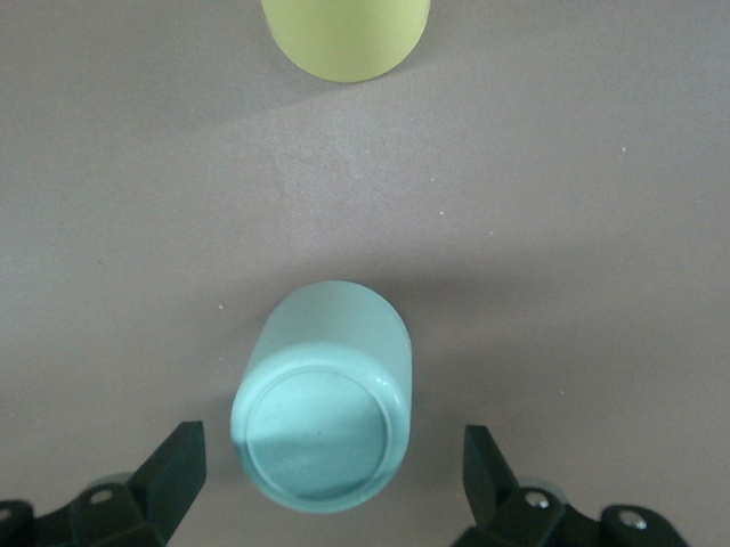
the smooth tapered yellow cup at 340,40 position wrt fingertips: right by 0.0 inches; up by 5.8 inches; forward by 0.8 inches
gripper move toward the light blue cup at 321,416: left by 0.1 inches; up by 0.9 inches; back by 1.2 inches
